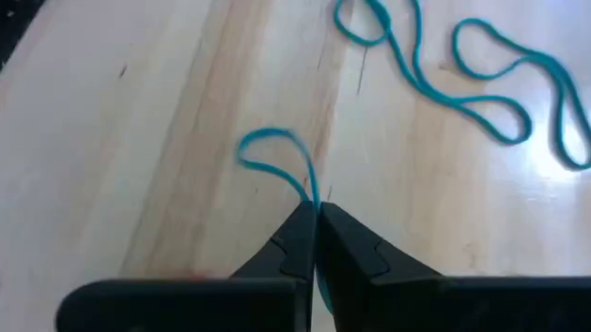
<question>How far off is the spot at pixel (x=527, y=44) from the spot at pixel (x=552, y=262), in centimeters? Answer in JSON.</question>
<answer>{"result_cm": 13.7}</answer>
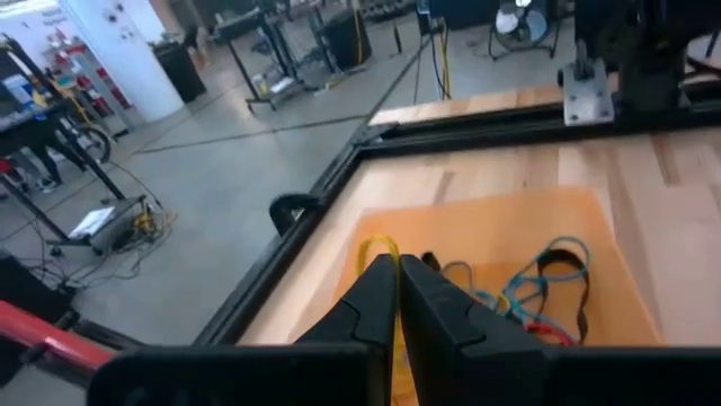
<question>How far off is the spot at pixel (x=167, y=311) from the spot at pixel (x=302, y=161), in centimeters? Answer in JSON.</question>
<answer>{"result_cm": 142.3}</answer>
